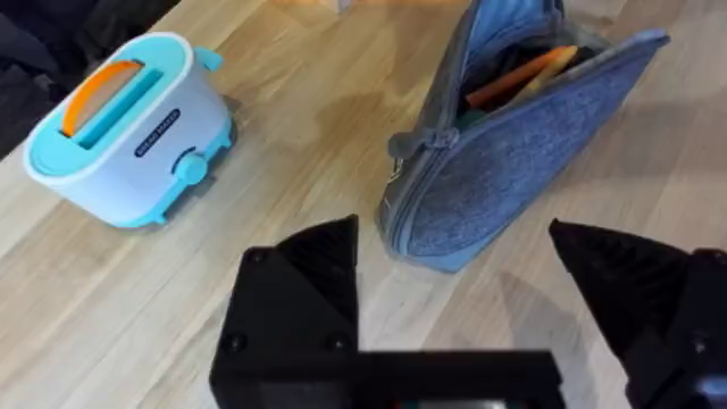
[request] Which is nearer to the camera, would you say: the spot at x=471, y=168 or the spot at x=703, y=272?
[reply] spot at x=703, y=272
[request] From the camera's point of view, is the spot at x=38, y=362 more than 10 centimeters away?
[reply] yes
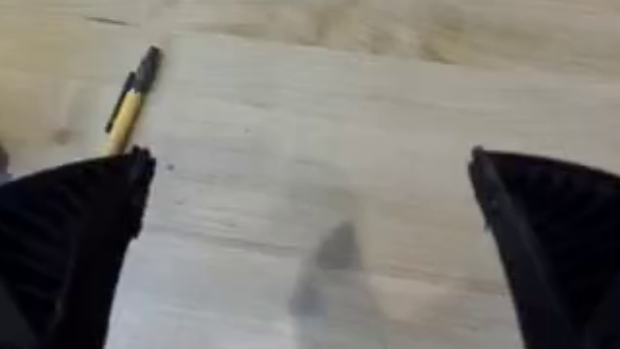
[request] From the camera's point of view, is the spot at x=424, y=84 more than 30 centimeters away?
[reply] yes
